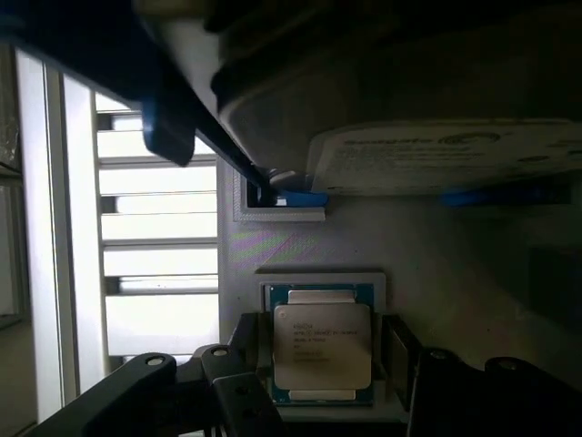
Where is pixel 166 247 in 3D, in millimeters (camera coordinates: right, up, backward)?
(-60, -12, -175)

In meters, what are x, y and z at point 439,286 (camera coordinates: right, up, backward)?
(0.069, -0.029, -0.164)

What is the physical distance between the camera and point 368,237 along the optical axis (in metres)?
0.164

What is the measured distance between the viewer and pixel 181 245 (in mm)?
174

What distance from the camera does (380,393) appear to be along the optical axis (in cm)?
15.6

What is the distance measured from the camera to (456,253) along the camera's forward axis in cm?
16.3

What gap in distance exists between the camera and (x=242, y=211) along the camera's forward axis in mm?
127

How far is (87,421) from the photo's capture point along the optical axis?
0.232ft

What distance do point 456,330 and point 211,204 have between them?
12.9 centimetres

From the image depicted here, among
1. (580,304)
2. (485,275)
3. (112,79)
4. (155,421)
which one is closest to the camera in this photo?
(112,79)

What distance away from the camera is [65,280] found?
0.583ft

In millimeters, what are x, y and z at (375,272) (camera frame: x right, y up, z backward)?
(37, -22, -155)

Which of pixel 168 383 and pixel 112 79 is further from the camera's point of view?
pixel 168 383

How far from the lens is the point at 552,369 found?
0.164 meters

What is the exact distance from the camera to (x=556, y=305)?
0.500ft

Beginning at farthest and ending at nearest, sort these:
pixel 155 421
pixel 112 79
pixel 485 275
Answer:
1. pixel 485 275
2. pixel 155 421
3. pixel 112 79

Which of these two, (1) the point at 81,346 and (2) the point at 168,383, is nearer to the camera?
(2) the point at 168,383

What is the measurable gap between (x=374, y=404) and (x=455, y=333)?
0.049 m

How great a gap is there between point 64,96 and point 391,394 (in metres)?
0.210

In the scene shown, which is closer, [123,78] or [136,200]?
[123,78]

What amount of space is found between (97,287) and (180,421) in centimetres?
10.8

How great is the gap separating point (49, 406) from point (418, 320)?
0.186 m

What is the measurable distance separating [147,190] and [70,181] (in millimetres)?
40
